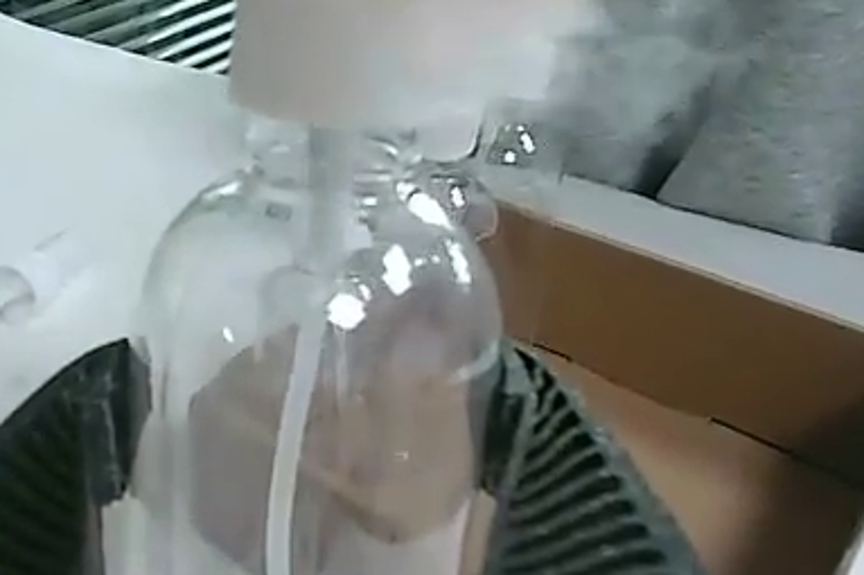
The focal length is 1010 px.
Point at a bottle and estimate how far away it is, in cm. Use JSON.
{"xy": [319, 330], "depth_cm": 11.2}
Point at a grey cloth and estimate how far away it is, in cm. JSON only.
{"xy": [799, 73], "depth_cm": 40.7}
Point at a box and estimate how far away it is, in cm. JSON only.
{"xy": [763, 411], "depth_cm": 31.6}
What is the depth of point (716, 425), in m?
0.331
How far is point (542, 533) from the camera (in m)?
0.097
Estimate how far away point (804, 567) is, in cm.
28.3
